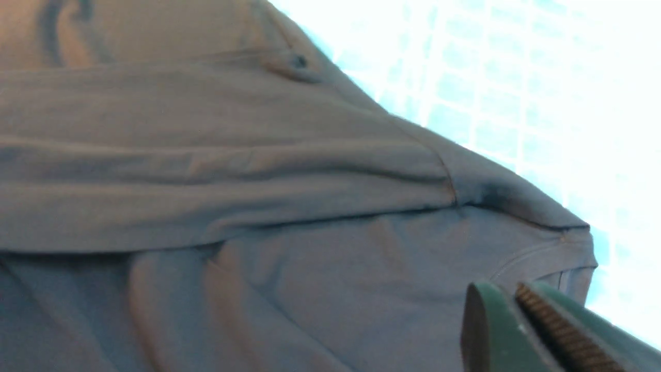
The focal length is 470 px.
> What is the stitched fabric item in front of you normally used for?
It looks like a garment, which is normally used for wearing.
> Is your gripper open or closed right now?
My gripper looks closed, with its jaws together at the bottom right.
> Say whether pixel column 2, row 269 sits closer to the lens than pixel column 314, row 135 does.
Yes.
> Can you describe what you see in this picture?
A crumpled dark grey piece of fabric with stitched seams lies on a bright white surface with a faint grid pattern, and part of a gripper shows at the bottom right.
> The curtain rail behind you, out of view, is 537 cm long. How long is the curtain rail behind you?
The curtain rail is 537 cm long.
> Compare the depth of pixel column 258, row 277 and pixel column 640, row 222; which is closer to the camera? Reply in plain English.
Between pixel column 258, row 277 and pixel column 640, row 222, the one closer to the camera is pixel column 258, row 277.
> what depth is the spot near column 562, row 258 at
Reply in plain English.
In this image, the depth of the spot near column 562, row 258 is roughly 424 millimeters.
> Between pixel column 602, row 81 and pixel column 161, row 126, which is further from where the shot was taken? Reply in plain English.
Between pixel column 161, row 126 and pixel column 602, row 81, the more distant from the lens is pixel column 602, row 81.
